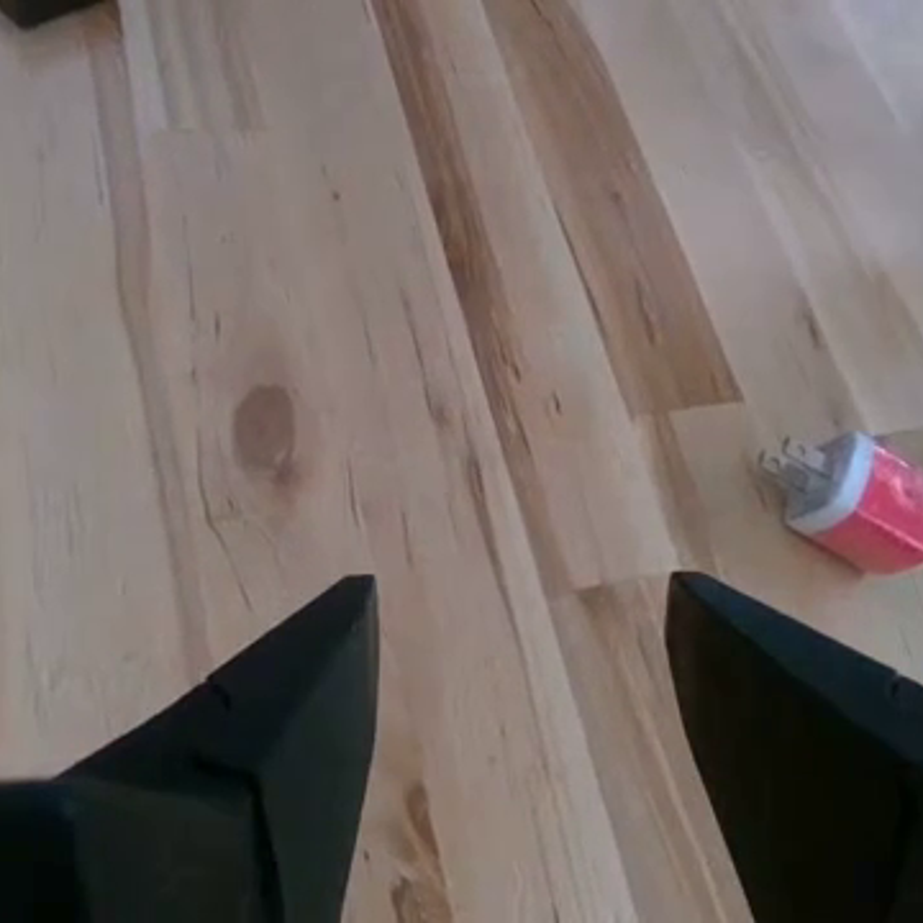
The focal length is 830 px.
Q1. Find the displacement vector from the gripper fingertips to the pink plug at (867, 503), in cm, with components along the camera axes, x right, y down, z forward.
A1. (10.4, -0.6, 12.4)

